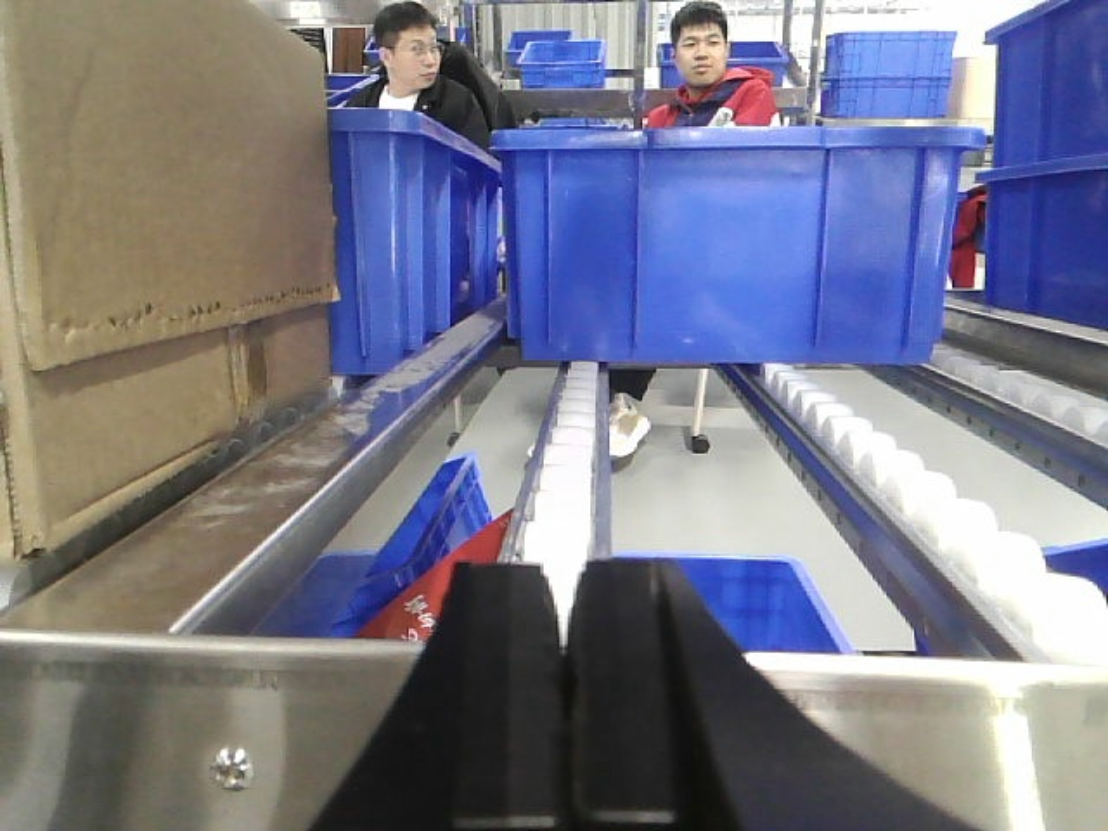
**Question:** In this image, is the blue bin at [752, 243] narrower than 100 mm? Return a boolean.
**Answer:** False

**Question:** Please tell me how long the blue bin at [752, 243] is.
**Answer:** My estimate is 32.7 cm.

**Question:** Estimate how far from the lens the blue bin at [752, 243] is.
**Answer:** About 64.1 cm from the camera.

